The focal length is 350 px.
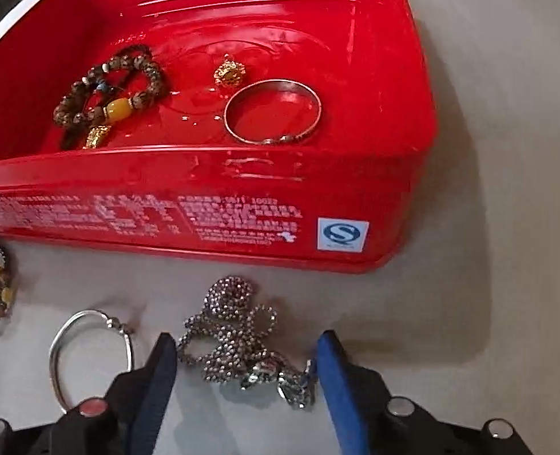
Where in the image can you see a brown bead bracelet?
[110,92]

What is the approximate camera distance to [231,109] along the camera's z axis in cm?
17.6

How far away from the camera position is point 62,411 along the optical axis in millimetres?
112

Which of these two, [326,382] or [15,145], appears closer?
[326,382]

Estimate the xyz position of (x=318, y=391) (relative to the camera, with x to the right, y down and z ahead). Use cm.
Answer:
(1.4, 5.6, 11.2)

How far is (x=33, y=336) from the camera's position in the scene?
12.9cm

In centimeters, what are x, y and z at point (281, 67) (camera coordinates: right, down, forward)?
(0.3, -9.6, 19.7)

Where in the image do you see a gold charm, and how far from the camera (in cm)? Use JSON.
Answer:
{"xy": [227, 73], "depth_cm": 18.8}

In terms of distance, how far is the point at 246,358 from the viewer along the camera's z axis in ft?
0.38

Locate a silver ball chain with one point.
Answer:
[241, 339]

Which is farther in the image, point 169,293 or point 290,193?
point 169,293

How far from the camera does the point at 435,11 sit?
0.23 m

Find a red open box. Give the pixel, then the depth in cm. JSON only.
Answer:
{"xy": [155, 218], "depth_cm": 11.3}

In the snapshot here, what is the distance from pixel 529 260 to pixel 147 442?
0.520ft

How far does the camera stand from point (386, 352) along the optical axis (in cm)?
11.6

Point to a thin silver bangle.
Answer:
(88, 347)

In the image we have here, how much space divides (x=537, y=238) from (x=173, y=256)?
16.5cm

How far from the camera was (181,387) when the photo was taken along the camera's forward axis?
0.380ft

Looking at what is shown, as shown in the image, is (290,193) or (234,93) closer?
(290,193)

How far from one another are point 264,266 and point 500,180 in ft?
0.40

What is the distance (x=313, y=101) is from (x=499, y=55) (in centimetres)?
15.8

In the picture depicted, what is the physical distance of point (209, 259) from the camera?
0.458 feet
